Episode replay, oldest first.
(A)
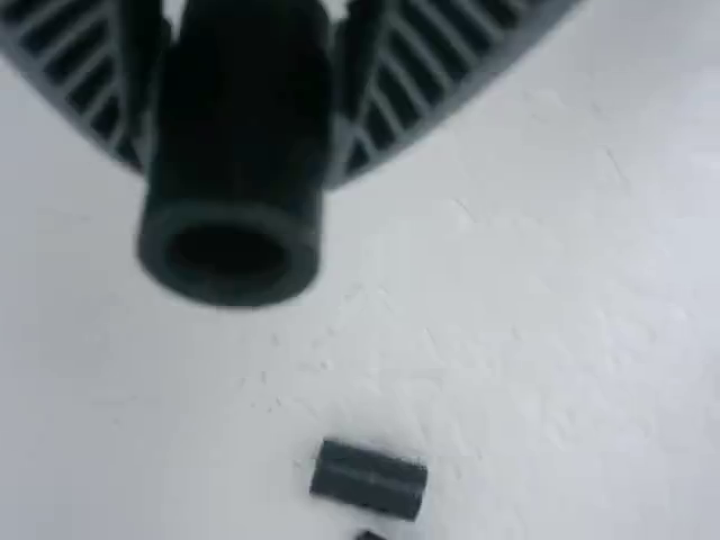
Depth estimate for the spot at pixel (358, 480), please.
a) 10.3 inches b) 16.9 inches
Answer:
a
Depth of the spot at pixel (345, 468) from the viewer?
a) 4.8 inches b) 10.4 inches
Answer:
b
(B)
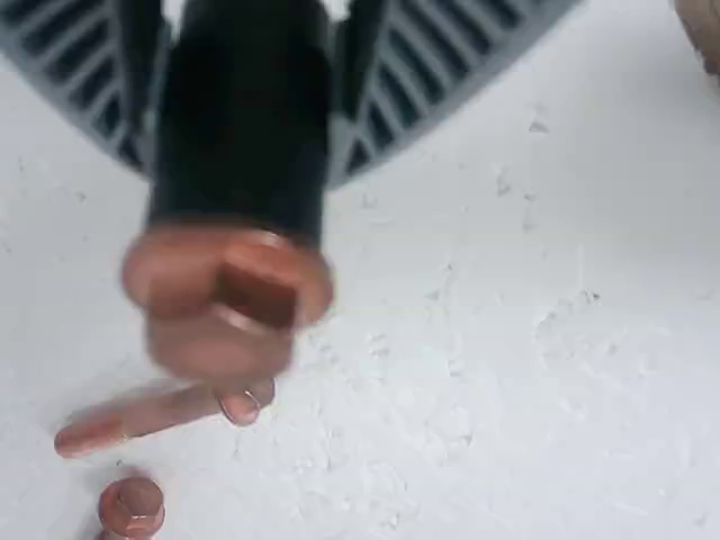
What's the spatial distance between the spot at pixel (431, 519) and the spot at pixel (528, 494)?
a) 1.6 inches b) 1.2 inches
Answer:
a
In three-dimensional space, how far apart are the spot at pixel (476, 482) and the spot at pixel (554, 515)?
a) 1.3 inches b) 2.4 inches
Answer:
a
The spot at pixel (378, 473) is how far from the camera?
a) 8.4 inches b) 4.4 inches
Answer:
a
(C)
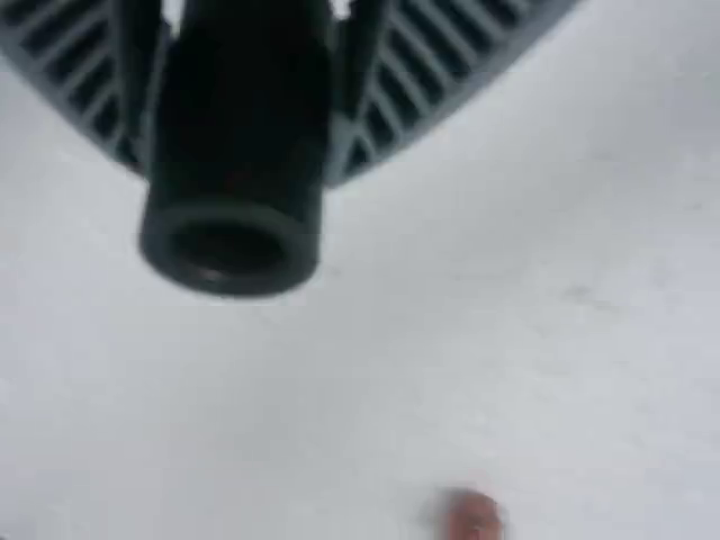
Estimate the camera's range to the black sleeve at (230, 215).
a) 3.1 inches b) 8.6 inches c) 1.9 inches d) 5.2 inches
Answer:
a
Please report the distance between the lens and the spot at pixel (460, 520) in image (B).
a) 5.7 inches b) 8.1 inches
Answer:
b
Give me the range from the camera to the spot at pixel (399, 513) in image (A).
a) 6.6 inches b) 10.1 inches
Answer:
b
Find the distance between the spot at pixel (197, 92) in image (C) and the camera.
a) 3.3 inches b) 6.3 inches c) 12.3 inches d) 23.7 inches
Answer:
a
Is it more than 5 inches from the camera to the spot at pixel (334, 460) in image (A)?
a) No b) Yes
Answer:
b
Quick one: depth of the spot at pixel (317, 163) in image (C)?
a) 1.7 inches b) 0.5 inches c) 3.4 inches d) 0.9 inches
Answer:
c
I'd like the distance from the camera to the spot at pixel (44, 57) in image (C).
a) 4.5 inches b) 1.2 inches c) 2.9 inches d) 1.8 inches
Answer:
c
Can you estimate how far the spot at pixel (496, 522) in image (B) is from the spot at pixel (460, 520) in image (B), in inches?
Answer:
0.6 inches
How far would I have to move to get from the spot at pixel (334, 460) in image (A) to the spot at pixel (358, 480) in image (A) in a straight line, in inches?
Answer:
0.6 inches
